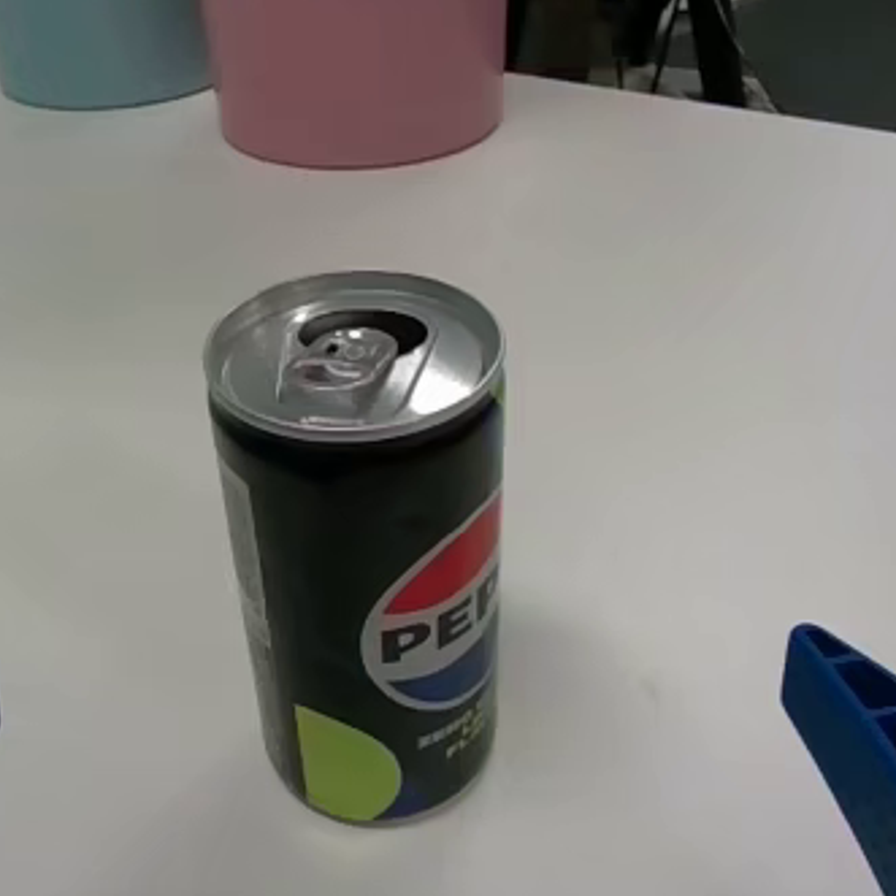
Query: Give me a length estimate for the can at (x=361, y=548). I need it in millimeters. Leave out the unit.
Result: 112
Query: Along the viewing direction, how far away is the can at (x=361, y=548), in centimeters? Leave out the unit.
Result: 17.3
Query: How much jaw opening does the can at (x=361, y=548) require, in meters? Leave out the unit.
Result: 0.048
